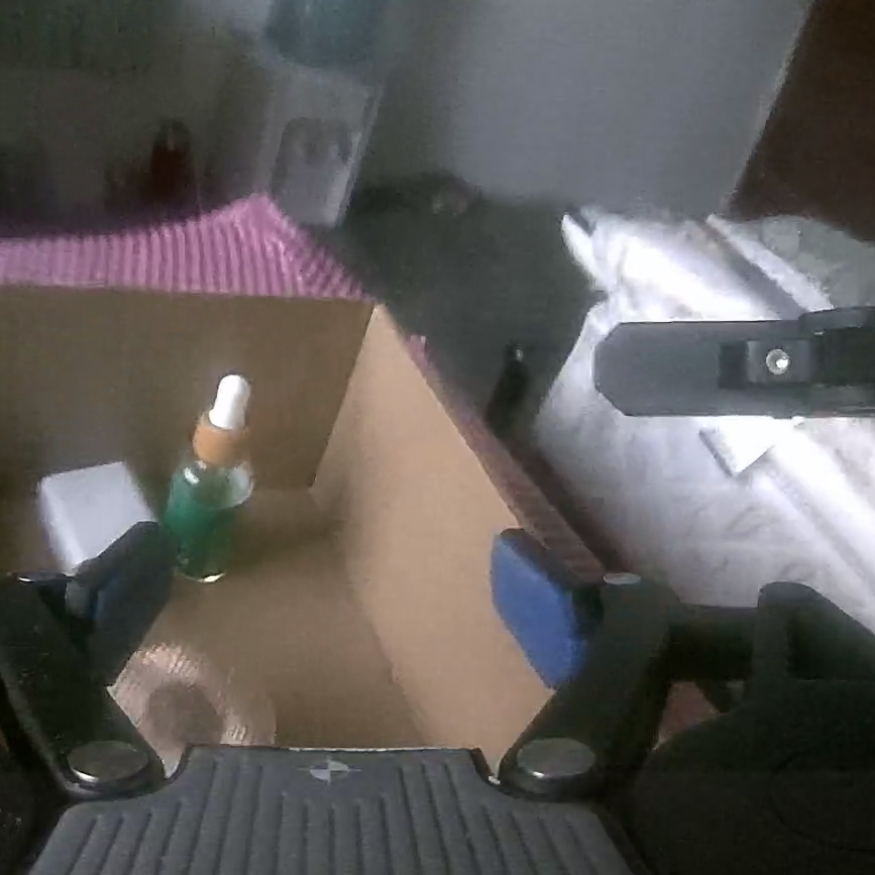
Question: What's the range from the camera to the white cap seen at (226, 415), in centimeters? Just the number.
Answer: 27.4

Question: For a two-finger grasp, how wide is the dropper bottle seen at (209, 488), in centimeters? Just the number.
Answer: 2.9

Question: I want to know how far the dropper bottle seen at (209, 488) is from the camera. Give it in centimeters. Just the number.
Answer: 28.6

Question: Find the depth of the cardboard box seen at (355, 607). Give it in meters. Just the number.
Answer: 0.322

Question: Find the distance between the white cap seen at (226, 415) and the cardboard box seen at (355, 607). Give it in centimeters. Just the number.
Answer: 11.2

